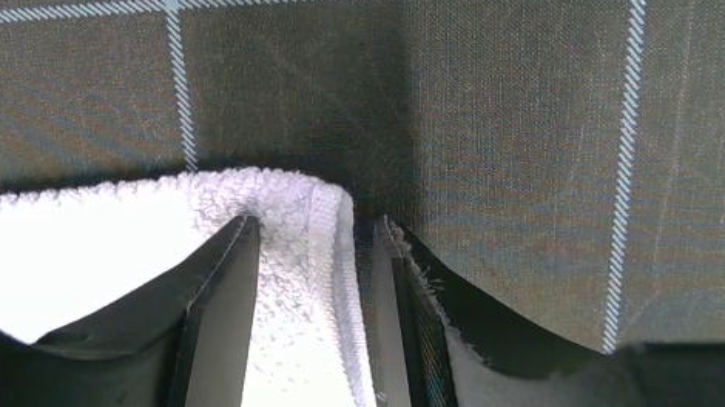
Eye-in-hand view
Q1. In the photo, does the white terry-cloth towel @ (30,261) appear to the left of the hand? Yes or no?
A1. Yes.

